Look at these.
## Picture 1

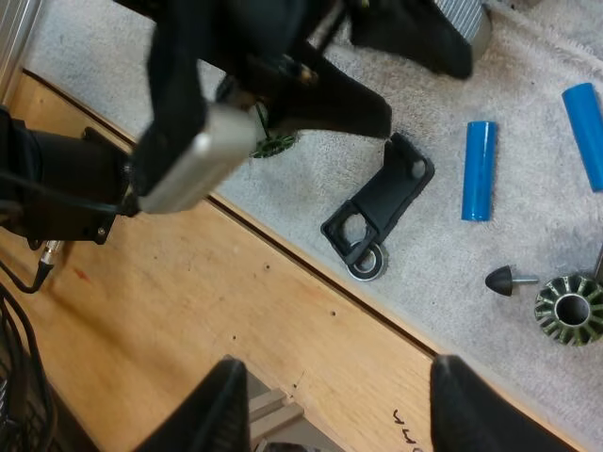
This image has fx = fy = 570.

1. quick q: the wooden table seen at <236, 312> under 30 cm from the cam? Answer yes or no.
No.
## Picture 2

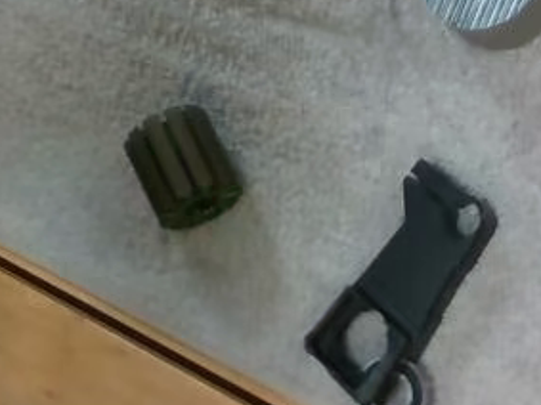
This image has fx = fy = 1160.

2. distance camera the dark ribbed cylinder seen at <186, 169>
49.4 cm.
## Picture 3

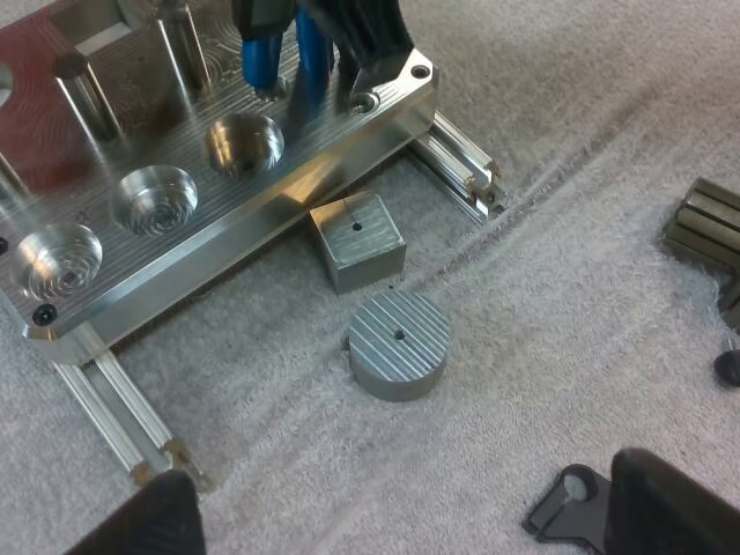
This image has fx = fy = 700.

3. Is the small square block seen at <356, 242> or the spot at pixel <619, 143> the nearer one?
The small square block seen at <356, 242> is nearer.
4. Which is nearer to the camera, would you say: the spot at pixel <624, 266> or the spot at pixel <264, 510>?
The spot at pixel <264, 510> is closest.
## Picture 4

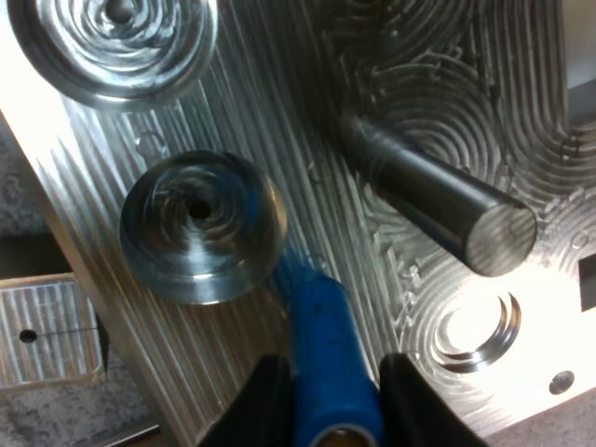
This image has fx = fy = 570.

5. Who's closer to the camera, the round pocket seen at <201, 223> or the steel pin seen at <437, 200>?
The steel pin is the nearer one.
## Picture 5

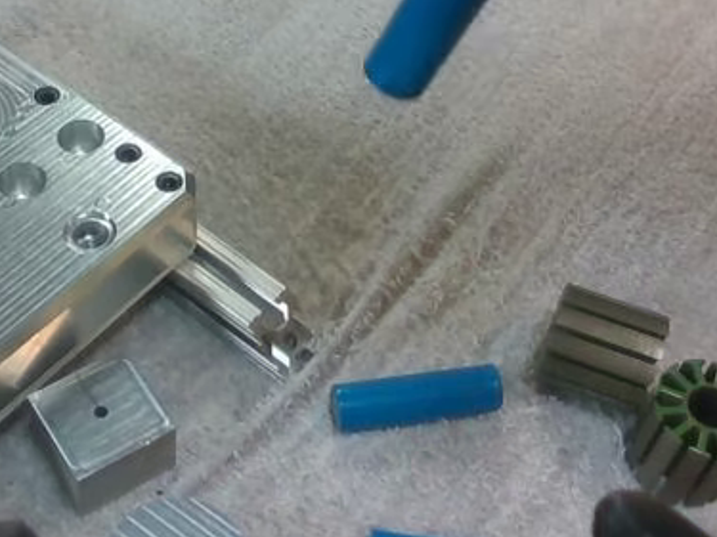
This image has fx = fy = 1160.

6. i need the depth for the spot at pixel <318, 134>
Close to 54.1 cm.
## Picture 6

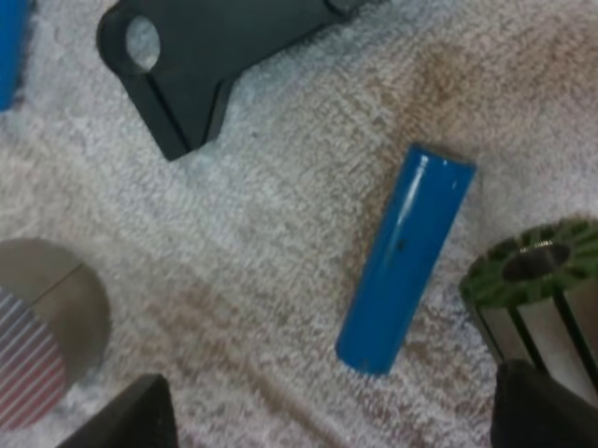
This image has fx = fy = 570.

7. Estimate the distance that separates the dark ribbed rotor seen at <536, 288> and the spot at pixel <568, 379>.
It's about 2.2 cm.
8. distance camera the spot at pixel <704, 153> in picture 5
Somewhere near 55.4 cm.
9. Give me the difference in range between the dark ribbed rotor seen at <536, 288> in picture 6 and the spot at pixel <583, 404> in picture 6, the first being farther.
Roughly 5.3 cm.
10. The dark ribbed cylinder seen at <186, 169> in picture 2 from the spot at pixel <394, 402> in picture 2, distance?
13.1 cm or so.
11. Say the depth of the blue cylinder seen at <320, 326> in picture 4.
Approximately 11.7 cm.
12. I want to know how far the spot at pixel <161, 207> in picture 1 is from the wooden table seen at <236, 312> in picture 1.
My estimate is 23.5 cm.
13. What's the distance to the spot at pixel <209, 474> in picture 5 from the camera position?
I'd say 43.4 cm.
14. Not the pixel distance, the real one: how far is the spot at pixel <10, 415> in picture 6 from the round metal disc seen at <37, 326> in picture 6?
That's roughly 3.3 cm.
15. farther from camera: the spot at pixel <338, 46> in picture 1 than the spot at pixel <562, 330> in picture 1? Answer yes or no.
Yes.
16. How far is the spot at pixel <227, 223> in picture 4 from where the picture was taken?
I'd say 14.6 cm.
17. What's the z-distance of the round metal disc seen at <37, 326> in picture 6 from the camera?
The camera is 15.6 cm from the round metal disc seen at <37, 326> in picture 6.
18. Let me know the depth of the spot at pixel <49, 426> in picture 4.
21.4 cm, roughly.
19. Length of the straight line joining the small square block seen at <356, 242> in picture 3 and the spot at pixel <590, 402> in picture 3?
roughly 14.4 cm
